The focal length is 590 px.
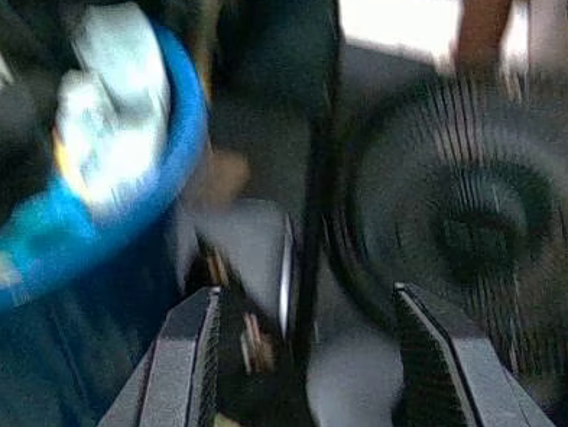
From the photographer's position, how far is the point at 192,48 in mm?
431

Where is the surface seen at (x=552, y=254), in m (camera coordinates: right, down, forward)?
(0.253, 0.039, 0.571)

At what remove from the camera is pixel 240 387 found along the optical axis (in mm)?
432

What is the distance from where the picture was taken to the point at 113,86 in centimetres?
37.5

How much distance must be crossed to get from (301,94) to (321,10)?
0.234 ft

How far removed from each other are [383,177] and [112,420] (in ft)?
1.835

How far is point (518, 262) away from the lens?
0.585 metres

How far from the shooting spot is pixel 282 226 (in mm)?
628

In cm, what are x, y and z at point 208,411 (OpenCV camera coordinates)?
(-1.1, 2.9, 8.4)

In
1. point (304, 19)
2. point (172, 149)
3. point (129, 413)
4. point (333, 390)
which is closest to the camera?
point (129, 413)

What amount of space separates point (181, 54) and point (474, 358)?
321 mm

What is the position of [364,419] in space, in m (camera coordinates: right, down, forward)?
(0.117, 0.300, 0.858)

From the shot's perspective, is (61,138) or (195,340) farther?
(61,138)

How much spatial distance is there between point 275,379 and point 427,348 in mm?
379

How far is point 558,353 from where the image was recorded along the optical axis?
57.6 cm

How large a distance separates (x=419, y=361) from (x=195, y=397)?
40 mm

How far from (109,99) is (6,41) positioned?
0.226 ft

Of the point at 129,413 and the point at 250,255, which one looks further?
the point at 250,255

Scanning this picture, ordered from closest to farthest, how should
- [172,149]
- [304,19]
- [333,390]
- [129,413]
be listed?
[129,413] < [172,149] < [304,19] < [333,390]

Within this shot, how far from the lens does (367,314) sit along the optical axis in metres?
0.662

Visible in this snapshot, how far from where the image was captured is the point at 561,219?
56.4 cm

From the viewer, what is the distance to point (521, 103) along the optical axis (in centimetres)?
56.2

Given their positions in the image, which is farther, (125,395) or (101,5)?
(101,5)
